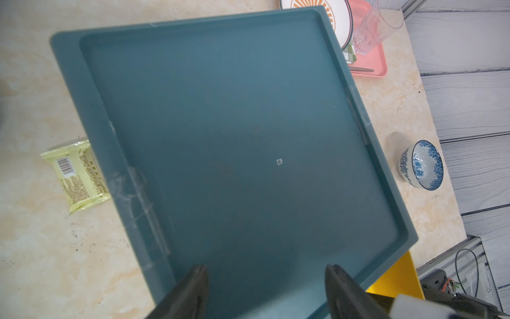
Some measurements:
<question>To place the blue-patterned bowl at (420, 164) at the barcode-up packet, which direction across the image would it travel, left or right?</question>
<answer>Left.</answer>
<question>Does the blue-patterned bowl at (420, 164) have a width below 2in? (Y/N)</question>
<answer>N.</answer>
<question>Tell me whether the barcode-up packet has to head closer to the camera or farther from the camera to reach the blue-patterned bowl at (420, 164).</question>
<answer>Farther.</answer>
